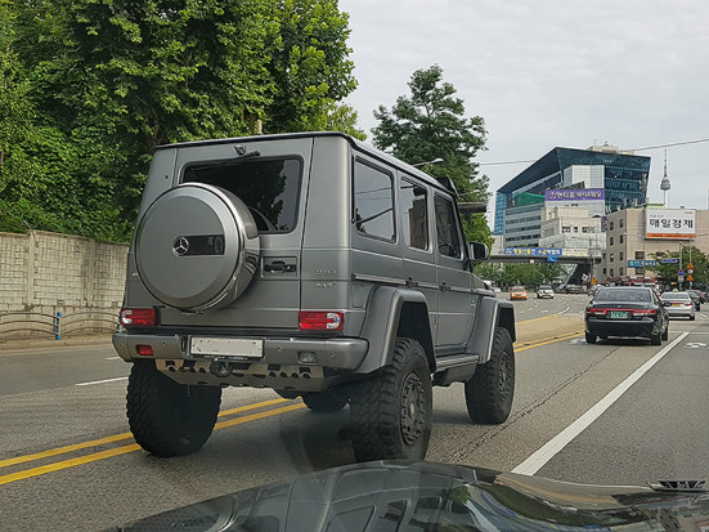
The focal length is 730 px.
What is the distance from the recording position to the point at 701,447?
20.3ft

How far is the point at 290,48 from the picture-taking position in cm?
2823

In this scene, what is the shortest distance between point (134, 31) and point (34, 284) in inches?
274

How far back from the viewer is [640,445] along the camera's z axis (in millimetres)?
6272

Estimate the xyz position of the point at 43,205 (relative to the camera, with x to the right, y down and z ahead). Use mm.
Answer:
(-9855, -1916, 23379)

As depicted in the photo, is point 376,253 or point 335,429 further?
point 335,429

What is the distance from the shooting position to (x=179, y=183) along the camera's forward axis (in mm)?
5267

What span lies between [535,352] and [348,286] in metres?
12.5

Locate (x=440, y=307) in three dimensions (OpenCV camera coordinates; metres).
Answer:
(0.72, 0.34, 6.03)

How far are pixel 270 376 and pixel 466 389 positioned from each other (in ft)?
9.94

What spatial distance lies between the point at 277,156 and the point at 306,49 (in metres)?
23.9

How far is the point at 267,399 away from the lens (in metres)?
8.53

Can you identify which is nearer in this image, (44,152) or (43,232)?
(43,232)

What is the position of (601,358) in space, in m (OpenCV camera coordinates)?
(5.10, 1.92, 14.81)

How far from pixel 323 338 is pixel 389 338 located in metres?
0.44

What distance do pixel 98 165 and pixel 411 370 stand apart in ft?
58.8

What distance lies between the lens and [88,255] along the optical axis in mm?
21421

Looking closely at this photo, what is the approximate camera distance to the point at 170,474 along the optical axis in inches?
195

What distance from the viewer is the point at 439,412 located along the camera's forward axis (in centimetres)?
791

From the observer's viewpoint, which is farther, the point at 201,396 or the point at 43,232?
the point at 43,232

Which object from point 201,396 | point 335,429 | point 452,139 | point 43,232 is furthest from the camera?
point 452,139

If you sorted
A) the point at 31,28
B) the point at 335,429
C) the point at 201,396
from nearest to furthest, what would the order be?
the point at 201,396
the point at 335,429
the point at 31,28

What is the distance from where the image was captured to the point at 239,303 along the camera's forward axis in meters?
4.76
